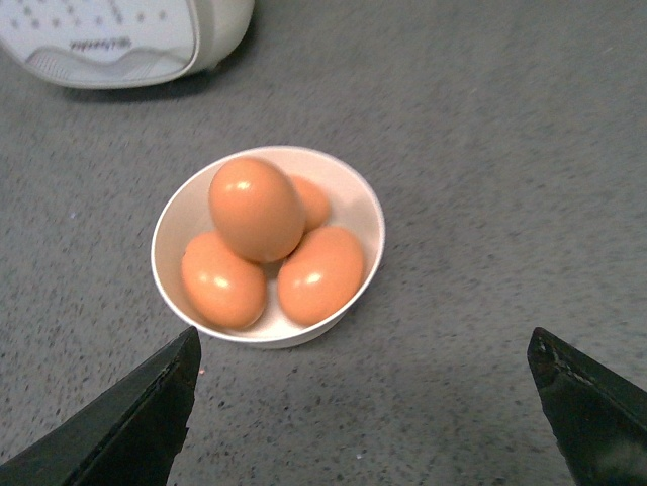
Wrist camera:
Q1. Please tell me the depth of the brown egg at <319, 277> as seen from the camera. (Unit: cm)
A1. 19.2 centimetres

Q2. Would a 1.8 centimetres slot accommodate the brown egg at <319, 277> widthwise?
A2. No

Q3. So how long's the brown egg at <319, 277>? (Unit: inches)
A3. 2.1 inches

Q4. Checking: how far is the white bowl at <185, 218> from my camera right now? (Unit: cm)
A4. 22.4 centimetres

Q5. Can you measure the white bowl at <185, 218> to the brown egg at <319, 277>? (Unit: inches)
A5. 3.4 inches

